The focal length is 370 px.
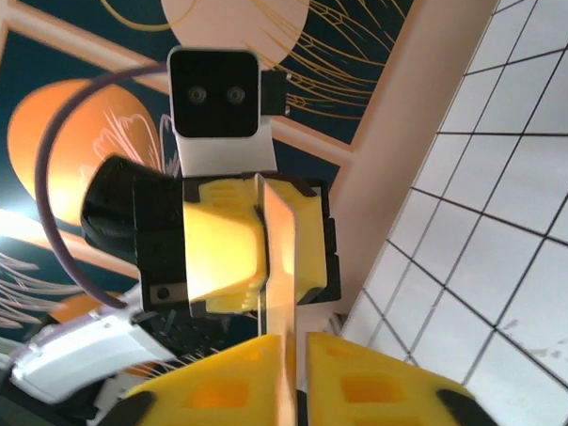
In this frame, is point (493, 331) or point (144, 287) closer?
point (144, 287)

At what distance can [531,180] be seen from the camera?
1.255ft

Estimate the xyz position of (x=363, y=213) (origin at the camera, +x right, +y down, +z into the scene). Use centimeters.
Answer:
(15.3, 0.0, 71.3)

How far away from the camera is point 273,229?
10.5cm

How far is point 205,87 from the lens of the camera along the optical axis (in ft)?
0.585

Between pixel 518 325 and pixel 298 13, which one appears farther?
pixel 298 13

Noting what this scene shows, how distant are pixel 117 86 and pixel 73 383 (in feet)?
1.545

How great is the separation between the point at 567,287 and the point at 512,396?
0.105 m

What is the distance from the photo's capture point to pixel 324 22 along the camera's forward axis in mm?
646

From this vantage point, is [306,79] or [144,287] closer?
[144,287]

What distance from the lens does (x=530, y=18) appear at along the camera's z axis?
0.486 metres

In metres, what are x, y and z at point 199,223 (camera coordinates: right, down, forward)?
(-0.028, 0.003, 0.122)

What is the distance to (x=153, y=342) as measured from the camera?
0.315 meters

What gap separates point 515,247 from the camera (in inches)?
14.63

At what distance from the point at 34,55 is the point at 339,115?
1.738ft

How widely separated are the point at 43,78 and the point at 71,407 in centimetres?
52.8

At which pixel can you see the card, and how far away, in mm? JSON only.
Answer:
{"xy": [279, 269], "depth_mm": 98}

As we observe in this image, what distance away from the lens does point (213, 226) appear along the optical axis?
0.388ft
